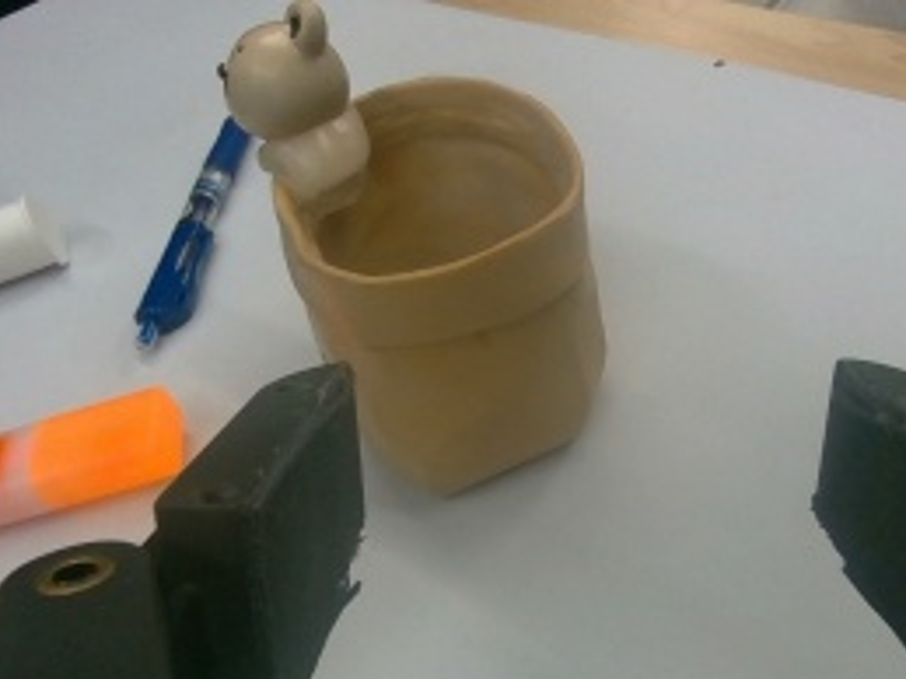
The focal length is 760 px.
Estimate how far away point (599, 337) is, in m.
0.196
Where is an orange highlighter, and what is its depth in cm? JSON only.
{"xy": [103, 446], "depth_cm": 20.1}
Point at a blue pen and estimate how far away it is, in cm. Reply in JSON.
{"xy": [166, 309], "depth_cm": 24.9}
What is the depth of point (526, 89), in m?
0.336
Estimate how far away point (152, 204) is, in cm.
30.5
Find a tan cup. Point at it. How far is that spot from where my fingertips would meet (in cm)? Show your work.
Where the fingertips would meet: pixel (598, 464), depth ~ 11.2 cm
Tan cup: pixel (442, 274), depth ~ 14.3 cm
Forward = object depth - fingertip depth = 14.3 - 11.2 = 3.1 cm
Right of the fingertips ~ -2.7 cm
Down from the fingertips ~ -3.4 cm
Total distance = sqrt(forward**2 + right**2 + down**2) = sqrt(3.1**2 + (-2.7)**2 + (-3.4)**2) = 5.3 cm
